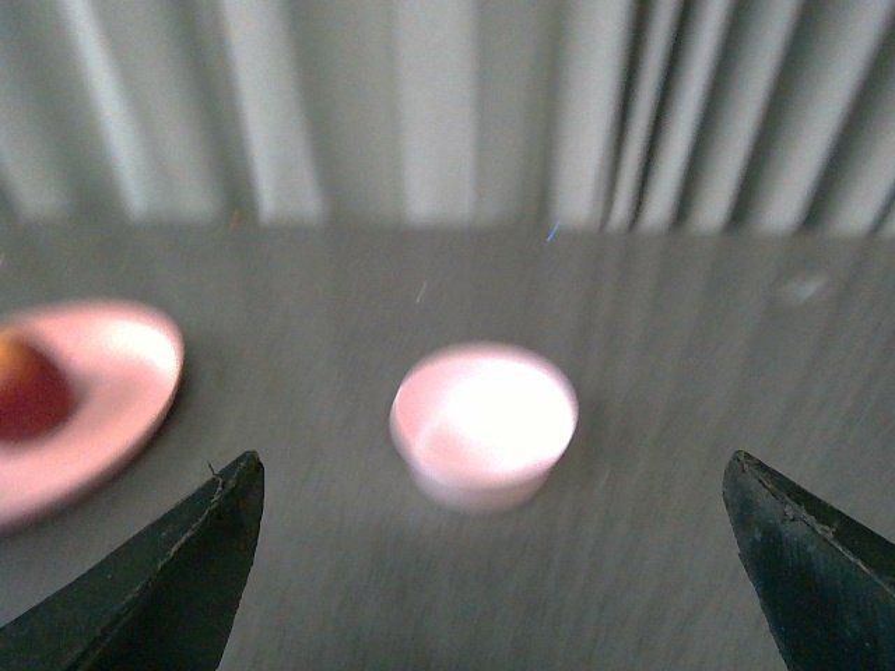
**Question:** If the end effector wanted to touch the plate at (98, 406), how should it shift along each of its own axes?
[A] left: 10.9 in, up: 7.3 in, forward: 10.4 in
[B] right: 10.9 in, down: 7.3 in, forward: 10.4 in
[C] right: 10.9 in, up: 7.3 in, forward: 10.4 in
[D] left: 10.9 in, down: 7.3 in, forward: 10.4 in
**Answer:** [D] left: 10.9 in, down: 7.3 in, forward: 10.4 in

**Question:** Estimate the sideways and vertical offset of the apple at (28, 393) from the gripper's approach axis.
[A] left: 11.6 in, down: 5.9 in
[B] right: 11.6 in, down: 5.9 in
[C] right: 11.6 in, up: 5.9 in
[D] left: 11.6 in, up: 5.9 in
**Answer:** [A] left: 11.6 in, down: 5.9 in

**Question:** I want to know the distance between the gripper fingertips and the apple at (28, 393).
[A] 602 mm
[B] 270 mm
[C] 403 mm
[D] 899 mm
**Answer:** [C] 403 mm

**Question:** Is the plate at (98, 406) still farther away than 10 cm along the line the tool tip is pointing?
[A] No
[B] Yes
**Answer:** [B] Yes

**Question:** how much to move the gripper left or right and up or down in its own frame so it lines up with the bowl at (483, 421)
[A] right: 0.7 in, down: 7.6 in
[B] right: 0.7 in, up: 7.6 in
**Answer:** [A] right: 0.7 in, down: 7.6 in

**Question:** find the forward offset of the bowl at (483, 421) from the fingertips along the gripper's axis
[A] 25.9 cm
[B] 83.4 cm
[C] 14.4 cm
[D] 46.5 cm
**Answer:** [A] 25.9 cm

